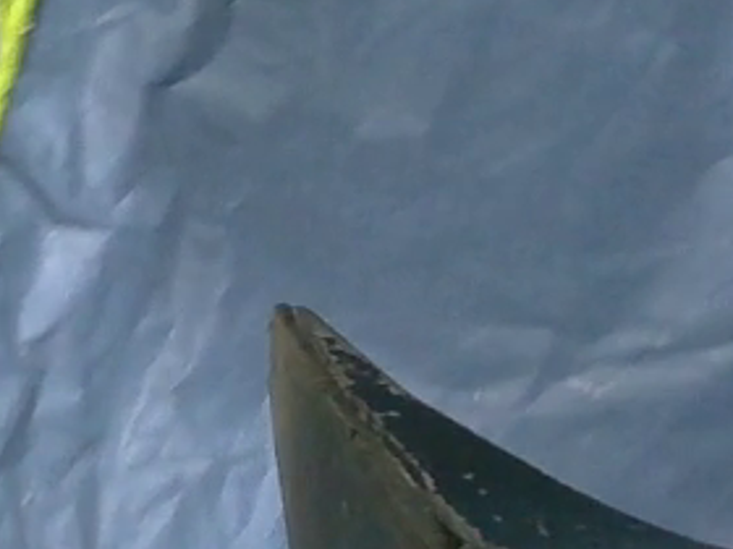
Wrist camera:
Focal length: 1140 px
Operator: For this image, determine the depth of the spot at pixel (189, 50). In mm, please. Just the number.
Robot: 204
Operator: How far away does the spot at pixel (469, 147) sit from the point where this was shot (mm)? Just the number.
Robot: 198
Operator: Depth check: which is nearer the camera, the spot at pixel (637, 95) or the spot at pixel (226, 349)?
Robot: spot at pixel (637, 95)
